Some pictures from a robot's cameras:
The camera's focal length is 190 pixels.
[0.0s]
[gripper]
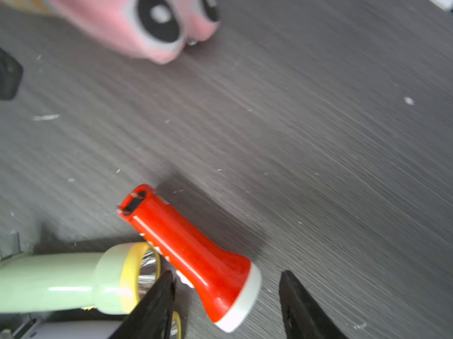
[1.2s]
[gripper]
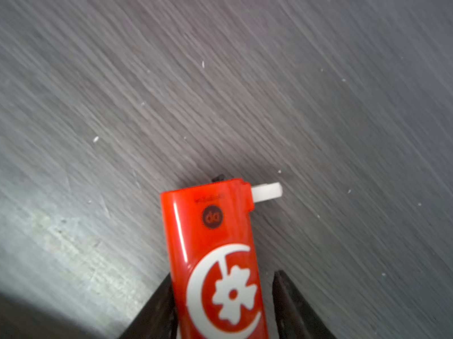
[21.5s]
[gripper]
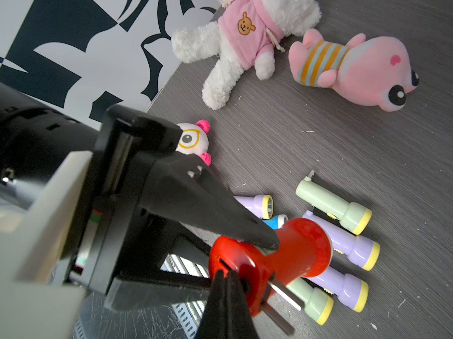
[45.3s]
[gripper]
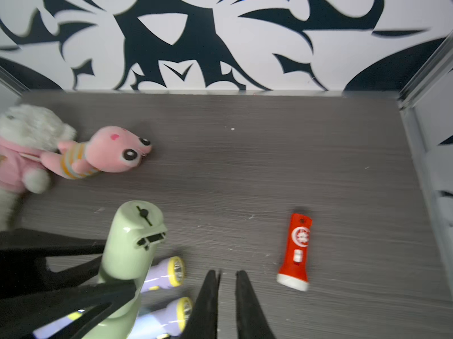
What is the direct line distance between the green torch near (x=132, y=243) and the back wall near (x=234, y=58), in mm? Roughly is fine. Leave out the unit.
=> 466
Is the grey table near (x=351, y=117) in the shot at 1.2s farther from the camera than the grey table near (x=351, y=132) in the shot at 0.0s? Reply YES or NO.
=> NO
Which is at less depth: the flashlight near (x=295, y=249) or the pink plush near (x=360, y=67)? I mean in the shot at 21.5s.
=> flashlight
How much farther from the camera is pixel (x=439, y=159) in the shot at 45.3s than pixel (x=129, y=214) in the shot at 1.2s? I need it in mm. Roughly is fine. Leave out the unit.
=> 293
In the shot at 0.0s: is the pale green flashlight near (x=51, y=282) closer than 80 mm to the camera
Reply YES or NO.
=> NO
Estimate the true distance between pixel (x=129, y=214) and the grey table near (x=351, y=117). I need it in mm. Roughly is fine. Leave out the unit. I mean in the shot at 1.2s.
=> 129
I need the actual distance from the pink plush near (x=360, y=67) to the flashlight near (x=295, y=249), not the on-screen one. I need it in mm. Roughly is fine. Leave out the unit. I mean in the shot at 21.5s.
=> 307
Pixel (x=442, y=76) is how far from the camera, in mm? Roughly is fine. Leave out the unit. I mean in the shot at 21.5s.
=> 315
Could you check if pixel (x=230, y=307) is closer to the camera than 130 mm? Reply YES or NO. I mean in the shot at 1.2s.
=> YES
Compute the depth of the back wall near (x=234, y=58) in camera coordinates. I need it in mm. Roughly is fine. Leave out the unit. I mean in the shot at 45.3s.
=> 473
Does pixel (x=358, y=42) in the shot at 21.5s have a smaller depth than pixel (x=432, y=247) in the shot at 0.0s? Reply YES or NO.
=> NO
